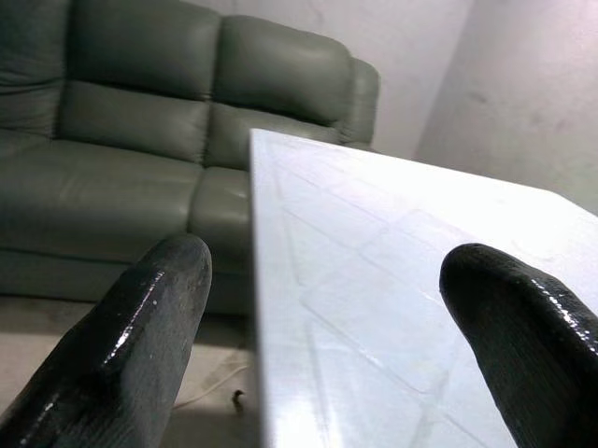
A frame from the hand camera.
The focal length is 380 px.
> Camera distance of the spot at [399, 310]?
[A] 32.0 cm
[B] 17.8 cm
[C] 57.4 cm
[A]
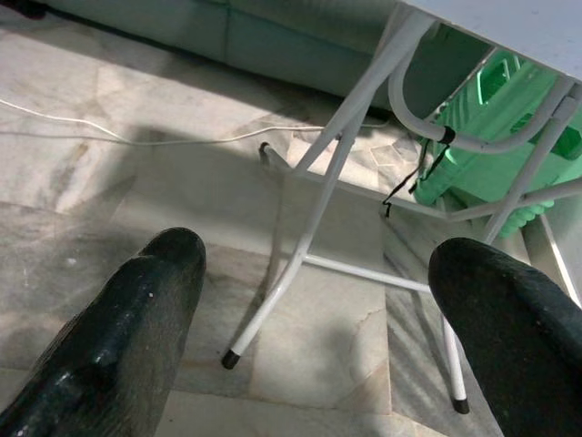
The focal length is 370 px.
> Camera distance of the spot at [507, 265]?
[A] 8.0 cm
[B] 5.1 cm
[A]
